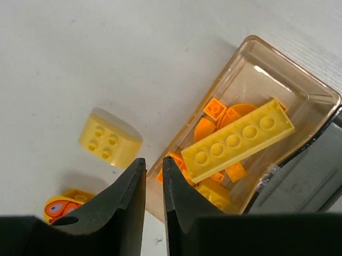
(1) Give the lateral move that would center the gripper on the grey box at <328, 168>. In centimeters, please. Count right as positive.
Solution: 15.7
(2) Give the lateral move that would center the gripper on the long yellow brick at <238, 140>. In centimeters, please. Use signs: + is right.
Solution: 6.9
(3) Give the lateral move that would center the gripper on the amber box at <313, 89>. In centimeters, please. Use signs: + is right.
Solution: 11.7
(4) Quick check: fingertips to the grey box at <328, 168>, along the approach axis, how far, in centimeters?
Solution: 6.2
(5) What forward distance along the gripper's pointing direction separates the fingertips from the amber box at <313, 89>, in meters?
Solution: 0.080
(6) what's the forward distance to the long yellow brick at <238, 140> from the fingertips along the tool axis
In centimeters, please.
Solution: 7.2
